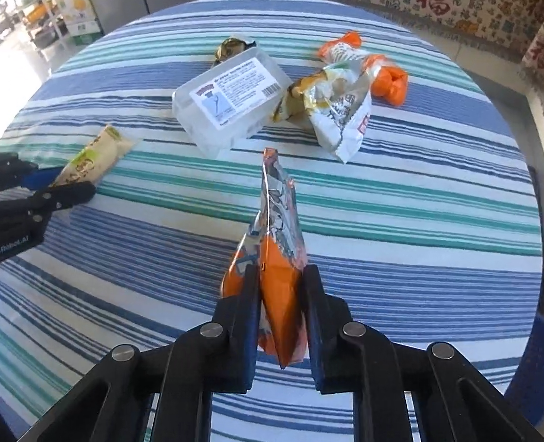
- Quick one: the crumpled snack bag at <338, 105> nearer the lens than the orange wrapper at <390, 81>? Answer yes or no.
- Yes.
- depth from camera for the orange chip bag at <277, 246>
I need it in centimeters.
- Approximately 10.6 cm.
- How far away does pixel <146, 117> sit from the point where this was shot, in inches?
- Approximately 9.9 in.
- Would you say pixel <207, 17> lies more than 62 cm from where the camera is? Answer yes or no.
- No.
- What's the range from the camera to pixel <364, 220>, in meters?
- Approximately 0.193 m.
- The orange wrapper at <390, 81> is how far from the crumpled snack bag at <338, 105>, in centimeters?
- Approximately 8.7 cm.
